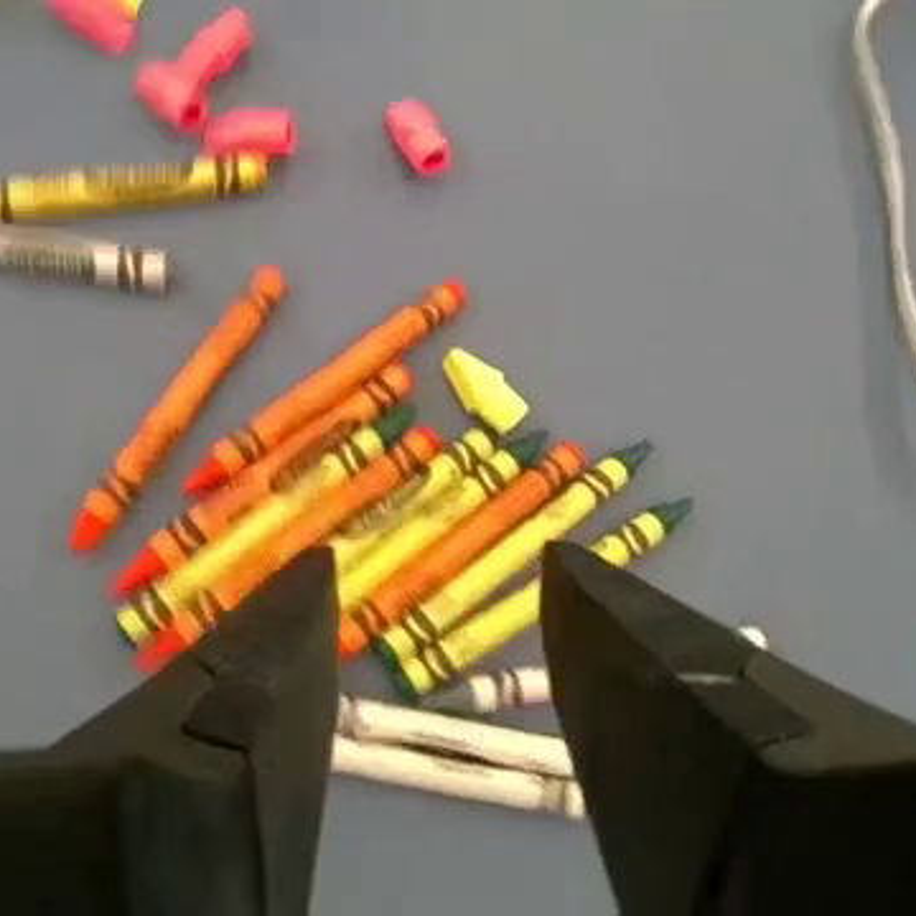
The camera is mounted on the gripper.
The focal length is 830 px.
| forward gap from fingertips along the gripper's pointing direction to the yellow crayon at (438,611) | 3.1in |
| the yellow crayon at (438,611) vertical alignment error from the tool axis, hand camera | Down 2.0in |
